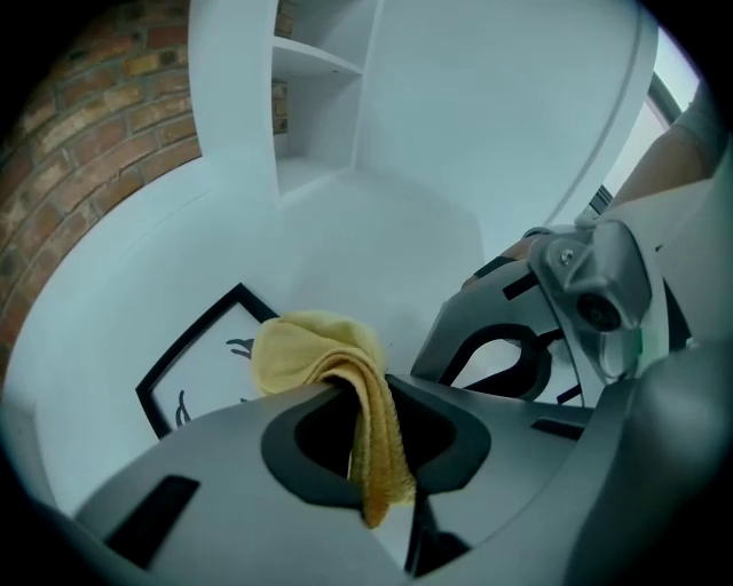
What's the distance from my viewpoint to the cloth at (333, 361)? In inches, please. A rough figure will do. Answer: 4 inches.
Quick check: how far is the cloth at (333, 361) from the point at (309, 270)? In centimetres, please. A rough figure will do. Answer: 12 centimetres.
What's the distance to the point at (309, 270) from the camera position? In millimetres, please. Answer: 187 millimetres.
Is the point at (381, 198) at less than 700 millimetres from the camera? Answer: Yes.
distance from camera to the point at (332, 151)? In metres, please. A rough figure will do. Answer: 0.39 metres.
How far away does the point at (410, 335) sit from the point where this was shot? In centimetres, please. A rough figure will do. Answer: 16 centimetres.
